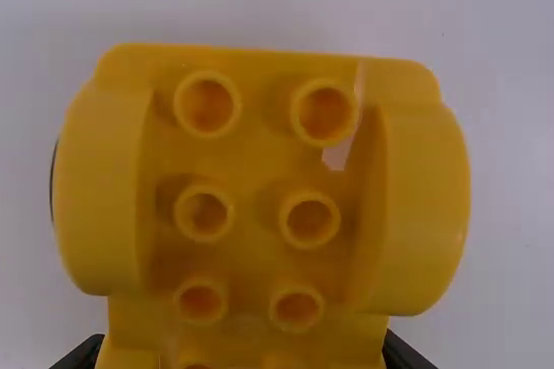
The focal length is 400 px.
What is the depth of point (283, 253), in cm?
6.8
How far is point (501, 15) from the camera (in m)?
0.092
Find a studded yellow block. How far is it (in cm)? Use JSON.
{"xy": [253, 216], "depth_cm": 6.6}
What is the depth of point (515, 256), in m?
0.110
